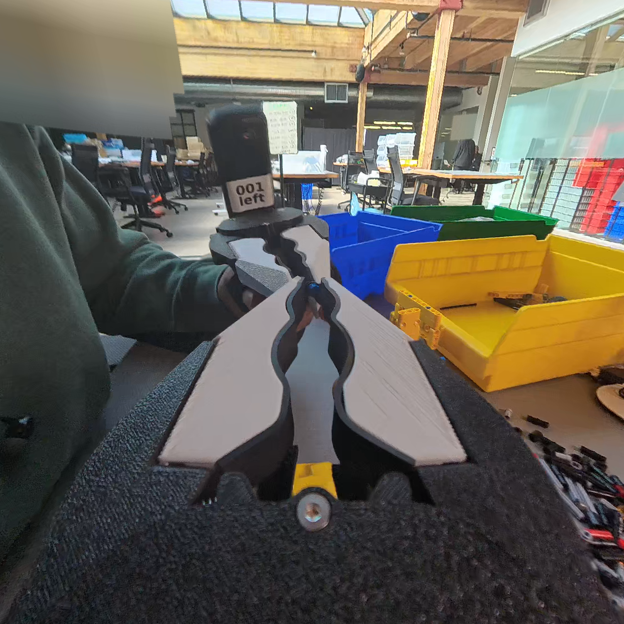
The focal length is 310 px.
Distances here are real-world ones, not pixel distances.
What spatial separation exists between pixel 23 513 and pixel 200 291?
214 mm

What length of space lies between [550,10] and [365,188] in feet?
14.039

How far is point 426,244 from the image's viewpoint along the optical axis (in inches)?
17.38

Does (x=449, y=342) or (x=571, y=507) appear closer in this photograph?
(x=571, y=507)

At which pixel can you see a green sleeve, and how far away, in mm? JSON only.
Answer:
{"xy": [139, 281], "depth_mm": 352}

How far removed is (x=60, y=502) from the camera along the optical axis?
0.212 m

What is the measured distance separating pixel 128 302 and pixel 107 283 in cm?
3.1

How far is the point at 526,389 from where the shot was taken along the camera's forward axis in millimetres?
314

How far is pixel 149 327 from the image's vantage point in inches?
14.72

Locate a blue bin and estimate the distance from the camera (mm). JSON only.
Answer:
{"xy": [371, 252], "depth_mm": 464}

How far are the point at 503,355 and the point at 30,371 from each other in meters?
0.371

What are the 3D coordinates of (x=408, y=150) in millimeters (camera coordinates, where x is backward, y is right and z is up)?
(-4902, 1549, 2575)

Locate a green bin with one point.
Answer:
(500, 220)

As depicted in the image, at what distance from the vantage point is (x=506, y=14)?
4.395 metres

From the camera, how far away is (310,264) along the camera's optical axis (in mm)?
181

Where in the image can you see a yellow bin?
(508, 325)

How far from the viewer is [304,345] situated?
15.34 inches

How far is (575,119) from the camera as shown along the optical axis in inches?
157.51

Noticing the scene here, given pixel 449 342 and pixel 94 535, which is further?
pixel 449 342

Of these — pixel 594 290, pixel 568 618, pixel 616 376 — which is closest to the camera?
pixel 568 618

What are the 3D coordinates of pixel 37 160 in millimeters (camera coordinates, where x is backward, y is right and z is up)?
(-267, -232, 128)
